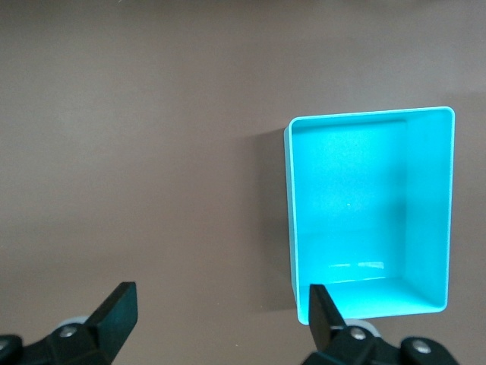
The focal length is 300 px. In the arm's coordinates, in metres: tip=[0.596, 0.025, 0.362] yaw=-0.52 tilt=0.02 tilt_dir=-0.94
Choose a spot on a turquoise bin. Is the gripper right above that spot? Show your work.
Turquoise bin: at (370, 172)
Going straight down, the gripper lands at: (232, 191)
Gap right in the image ≈ 0.247 m
Gap up in the image ≈ 0.031 m
Image right, in the arm's axes = (cos(yaw), sin(yaw)) = (cos(-0.52), sin(-0.52)) = (0.868, -0.497)
Image up, in the arm's axes = (-sin(yaw), cos(yaw)) = (0.497, 0.868)
Move = gap right × image right + gap up × image up = 0.247 × (0.868, -0.497) + 0.031 × (0.497, 0.868) = (0.230, -0.096) m
Target = tip + move = (0.596, 0.025) + (0.230, -0.096) = (0.826, -0.071) m
Length of the move = √(0.230² + (-0.096)²) = 0.249 m
Lined up (within 0.02 m)? 0.249 ≥ 0.02, so no
